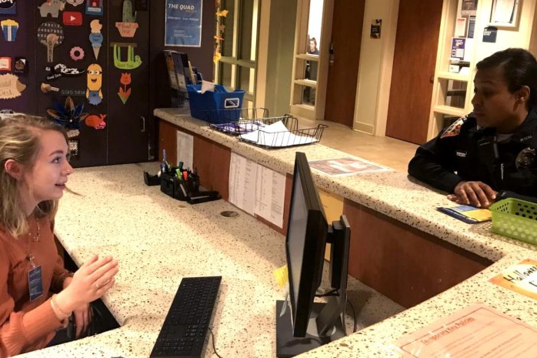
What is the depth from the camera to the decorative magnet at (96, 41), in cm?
255.3
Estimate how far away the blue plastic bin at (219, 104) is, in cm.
242.8
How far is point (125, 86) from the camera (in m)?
2.688
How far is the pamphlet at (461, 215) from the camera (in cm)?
147.5
